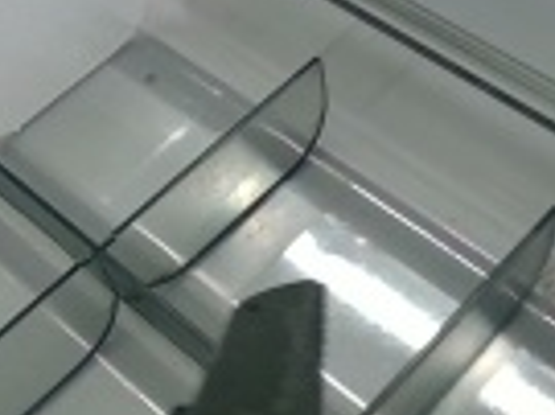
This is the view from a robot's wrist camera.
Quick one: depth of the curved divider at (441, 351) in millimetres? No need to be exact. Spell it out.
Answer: One hundred forty-seven millimetres
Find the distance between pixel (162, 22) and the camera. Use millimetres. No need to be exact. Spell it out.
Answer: Two hundred thirty-four millimetres
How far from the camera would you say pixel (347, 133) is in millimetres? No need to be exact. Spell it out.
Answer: Two hundred five millimetres
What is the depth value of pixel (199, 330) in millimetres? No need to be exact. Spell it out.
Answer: One hundred seventy-eight millimetres
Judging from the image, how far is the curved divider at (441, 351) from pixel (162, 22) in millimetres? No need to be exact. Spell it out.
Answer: One hundred twenty-five millimetres
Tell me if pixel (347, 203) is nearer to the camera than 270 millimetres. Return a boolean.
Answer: True
